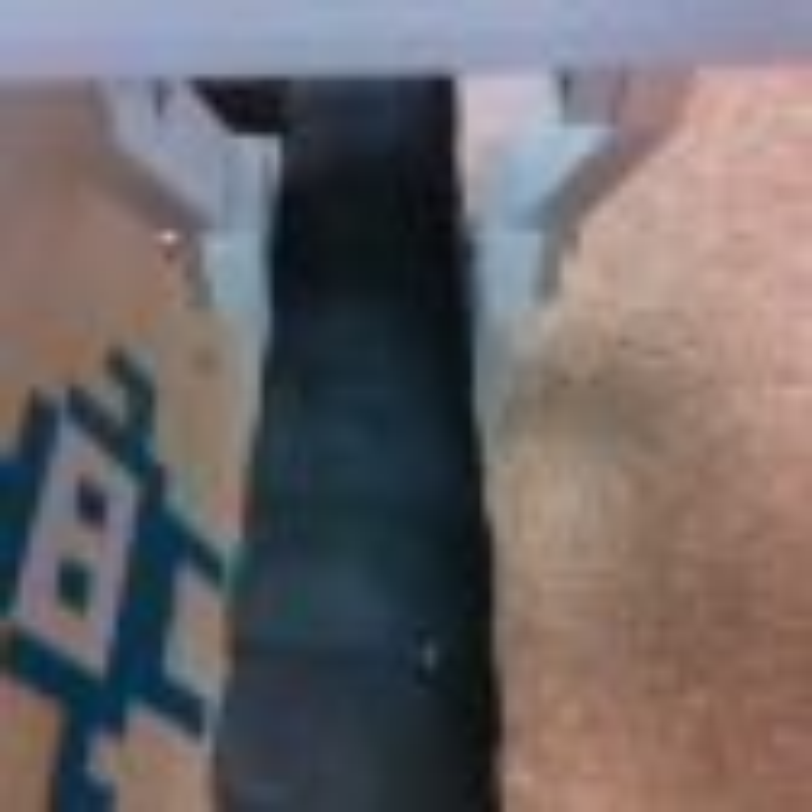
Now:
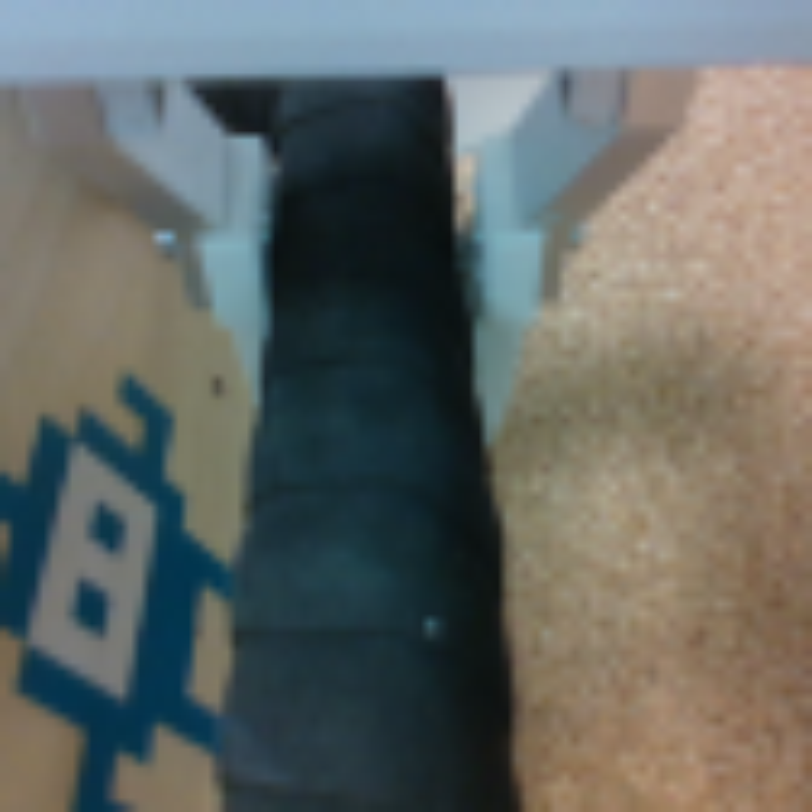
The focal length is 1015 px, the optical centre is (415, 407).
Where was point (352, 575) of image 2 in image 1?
moved
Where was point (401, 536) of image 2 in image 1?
moved
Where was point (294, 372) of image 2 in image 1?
moved
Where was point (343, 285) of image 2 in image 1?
moved
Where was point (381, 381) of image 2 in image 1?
moved
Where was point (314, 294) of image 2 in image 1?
moved
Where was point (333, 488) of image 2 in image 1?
moved
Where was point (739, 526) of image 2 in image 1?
out of view
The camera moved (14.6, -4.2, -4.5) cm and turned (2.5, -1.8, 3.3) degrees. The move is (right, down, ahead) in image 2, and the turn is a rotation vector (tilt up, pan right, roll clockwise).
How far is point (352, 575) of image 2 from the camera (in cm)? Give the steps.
Match in image 1: it moved, so can't triangulate
Depth ≈ 11.8 cm
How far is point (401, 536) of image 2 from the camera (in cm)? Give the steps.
Match in image 1: it moved, so can't triangulate
Depth ≈ 12.2 cm
